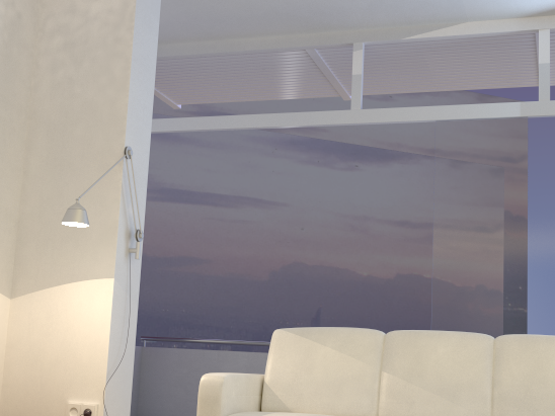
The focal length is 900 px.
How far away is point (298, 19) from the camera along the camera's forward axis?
774cm

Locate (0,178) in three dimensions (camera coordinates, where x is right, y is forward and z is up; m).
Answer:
(-1.69, 5.42, 0.18)

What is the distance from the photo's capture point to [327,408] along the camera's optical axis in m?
4.77

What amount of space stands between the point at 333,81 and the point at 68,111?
391 centimetres

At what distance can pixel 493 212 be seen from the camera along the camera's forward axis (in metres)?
7.32

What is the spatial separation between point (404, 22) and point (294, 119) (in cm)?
125

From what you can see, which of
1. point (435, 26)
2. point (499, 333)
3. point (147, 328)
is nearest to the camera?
point (499, 333)

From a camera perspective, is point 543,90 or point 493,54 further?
point 493,54

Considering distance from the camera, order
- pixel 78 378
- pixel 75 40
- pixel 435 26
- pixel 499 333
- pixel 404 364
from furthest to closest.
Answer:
pixel 435 26, pixel 499 333, pixel 75 40, pixel 78 378, pixel 404 364

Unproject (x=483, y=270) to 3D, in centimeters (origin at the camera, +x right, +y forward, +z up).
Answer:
(164, 726, -50)

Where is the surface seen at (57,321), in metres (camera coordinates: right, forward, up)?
(-1.34, 5.38, -0.69)

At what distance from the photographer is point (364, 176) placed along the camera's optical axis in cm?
1342

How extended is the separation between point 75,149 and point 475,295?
3462 mm

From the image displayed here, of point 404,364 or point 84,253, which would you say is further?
point 84,253

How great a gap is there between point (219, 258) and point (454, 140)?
5.47 m

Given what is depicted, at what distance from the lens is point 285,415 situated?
440 cm

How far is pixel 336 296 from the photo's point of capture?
13.0 metres

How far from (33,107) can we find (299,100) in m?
8.23

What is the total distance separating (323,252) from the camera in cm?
1298

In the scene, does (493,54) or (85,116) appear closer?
(85,116)

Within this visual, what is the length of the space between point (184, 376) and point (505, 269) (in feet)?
11.5

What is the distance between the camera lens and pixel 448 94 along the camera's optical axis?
1474cm

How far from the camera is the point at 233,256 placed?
40.8 ft
